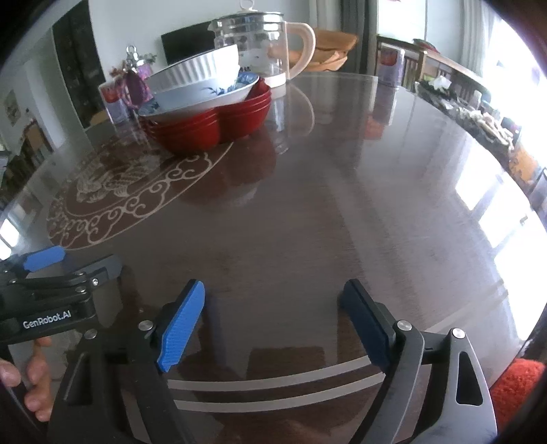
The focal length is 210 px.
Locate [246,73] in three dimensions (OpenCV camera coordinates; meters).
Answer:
(-0.032, -0.205, 0.228)

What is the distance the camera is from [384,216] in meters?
0.154

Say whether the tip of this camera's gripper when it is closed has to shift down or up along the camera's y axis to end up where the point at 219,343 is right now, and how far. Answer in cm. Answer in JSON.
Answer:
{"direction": "down", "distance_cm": 3.1}

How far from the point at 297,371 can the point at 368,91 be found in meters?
0.510

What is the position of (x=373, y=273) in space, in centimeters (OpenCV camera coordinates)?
(6.8, 3.1, 12.6)

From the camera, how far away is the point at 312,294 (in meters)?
0.122

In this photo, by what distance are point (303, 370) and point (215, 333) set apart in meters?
0.054

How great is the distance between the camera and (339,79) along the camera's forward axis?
1.405ft

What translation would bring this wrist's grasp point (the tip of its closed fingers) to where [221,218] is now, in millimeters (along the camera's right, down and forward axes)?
(-40, -43, 35)

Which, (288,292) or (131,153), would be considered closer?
(288,292)

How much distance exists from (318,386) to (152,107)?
1.045 ft

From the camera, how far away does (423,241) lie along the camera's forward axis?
135mm

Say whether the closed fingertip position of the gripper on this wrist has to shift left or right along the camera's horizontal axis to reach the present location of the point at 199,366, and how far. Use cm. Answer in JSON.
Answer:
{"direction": "left", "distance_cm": 4.2}

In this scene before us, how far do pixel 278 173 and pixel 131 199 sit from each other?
158 millimetres

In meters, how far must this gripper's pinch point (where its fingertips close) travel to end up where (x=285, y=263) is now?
0.017

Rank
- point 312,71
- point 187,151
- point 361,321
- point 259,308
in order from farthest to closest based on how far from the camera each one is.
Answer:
1. point 312,71
2. point 187,151
3. point 259,308
4. point 361,321

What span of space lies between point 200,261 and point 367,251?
0.117 meters

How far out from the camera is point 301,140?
0.228 m

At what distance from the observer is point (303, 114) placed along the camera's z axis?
278mm

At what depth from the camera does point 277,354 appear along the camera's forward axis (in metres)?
0.101

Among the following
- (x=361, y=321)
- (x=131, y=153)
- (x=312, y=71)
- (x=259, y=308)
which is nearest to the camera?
(x=361, y=321)

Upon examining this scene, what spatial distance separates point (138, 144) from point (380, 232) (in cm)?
35.4

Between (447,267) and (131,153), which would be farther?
(131,153)

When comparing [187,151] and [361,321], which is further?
[187,151]

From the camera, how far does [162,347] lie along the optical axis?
0.060m

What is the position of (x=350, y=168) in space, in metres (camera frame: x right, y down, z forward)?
(0.079, -0.057, 0.192)

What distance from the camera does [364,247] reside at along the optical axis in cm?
13.8
